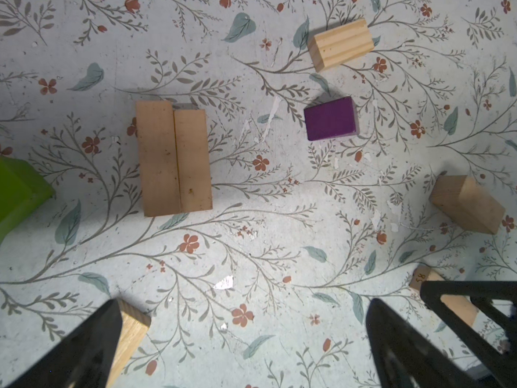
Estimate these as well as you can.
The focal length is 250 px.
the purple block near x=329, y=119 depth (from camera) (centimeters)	22.3
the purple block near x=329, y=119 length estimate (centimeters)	4.3
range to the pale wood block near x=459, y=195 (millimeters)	240
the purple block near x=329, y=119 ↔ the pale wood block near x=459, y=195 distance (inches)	5.8
